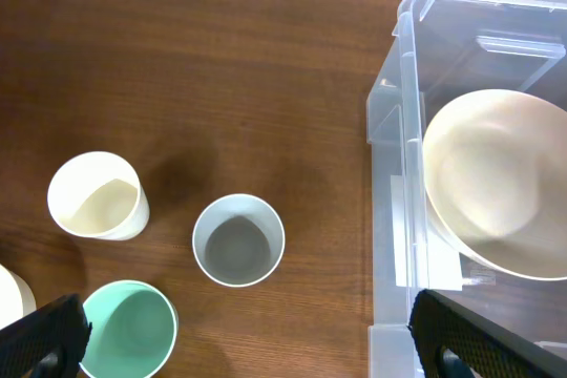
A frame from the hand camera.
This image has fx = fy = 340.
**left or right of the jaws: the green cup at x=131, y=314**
left

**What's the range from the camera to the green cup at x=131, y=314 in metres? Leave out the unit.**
0.334

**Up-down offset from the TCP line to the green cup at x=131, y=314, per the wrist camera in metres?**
down by 0.185

